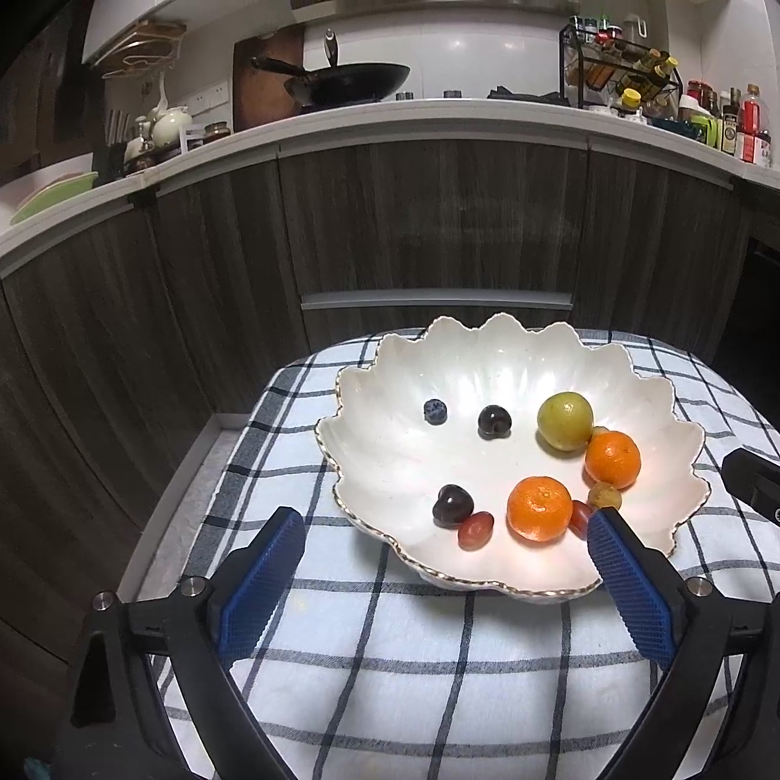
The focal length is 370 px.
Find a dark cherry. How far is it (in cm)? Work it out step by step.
Location: (455, 504)
Edges: (445, 527), (461, 488)
Apparent size = √((461 − 445)² + (527 − 488)²) = 42 px
True size ≈ 2.9 cm
Distance from the camera = focal length × true size / apparent size = 370 × 2.9 / 42 = 25.5 cm
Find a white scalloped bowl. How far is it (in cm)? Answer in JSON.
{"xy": [391, 461], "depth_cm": 29.0}
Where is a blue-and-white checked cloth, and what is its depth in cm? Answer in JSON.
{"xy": [375, 672], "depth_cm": 17.3}
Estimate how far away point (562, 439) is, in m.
0.287
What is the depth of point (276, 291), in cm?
73.3
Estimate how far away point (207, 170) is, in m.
0.536
